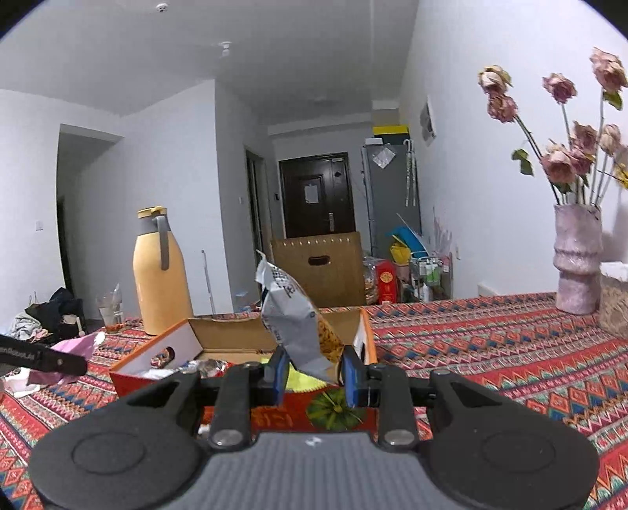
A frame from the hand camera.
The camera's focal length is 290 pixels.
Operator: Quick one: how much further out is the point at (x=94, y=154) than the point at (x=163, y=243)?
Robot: 2.23 m
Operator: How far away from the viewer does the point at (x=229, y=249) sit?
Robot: 2.98 m
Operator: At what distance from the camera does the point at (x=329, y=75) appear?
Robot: 2.76 m
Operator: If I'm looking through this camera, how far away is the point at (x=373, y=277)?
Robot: 1.96 m
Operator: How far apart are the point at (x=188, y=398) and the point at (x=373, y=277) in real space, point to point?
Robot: 1.94 m
